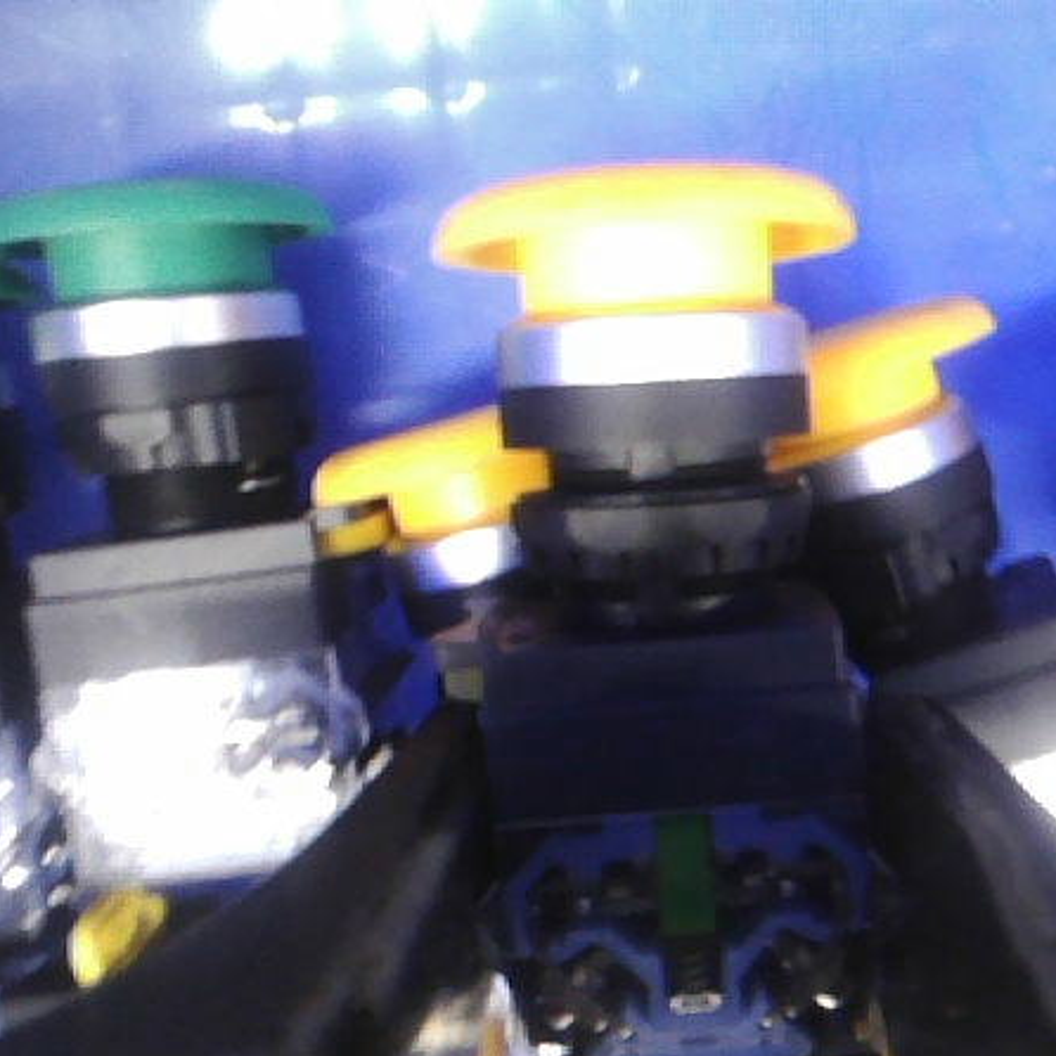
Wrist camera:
required jaw opening for the yellow button at pixel 659,235 - 1.2 centimeters
the yellow button at pixel 659,235 end-to-end length - 3.7 centimeters
depth reading for the yellow button at pixel 659,235 - 9.7 centimeters
